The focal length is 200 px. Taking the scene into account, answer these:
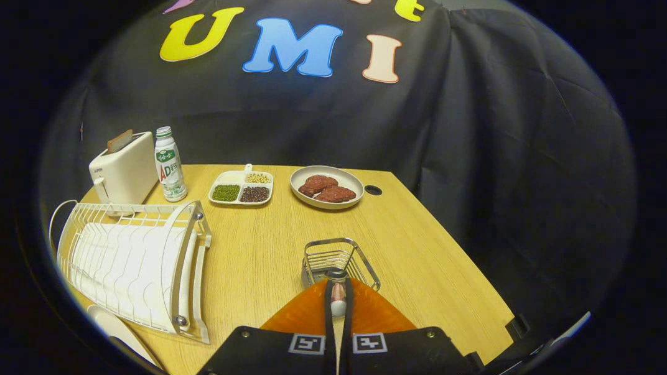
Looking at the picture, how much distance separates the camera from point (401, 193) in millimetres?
665

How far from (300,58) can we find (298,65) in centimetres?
3.5

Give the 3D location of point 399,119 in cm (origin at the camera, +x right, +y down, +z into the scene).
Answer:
(29.7, -36.1, 85.2)

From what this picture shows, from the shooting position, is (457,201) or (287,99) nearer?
(287,99)

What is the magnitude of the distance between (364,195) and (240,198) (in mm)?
351

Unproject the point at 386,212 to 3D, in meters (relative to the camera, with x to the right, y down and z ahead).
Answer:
(0.144, 0.076, 0.535)

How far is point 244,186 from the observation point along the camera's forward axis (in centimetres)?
50.2

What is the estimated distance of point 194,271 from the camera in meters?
0.25

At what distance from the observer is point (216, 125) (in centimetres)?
65.1

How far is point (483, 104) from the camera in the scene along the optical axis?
63.7 centimetres

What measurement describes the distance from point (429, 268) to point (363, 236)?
165 mm

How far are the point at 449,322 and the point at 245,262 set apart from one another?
37.4cm

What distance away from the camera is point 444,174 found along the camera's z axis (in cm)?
87.1

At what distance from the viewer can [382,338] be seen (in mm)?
59

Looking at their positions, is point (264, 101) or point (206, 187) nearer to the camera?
point (206, 187)

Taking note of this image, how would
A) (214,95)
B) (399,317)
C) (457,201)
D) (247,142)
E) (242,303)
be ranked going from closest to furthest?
(399,317) → (242,303) → (214,95) → (247,142) → (457,201)

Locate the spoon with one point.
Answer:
(338, 306)

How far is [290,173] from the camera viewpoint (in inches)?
25.33
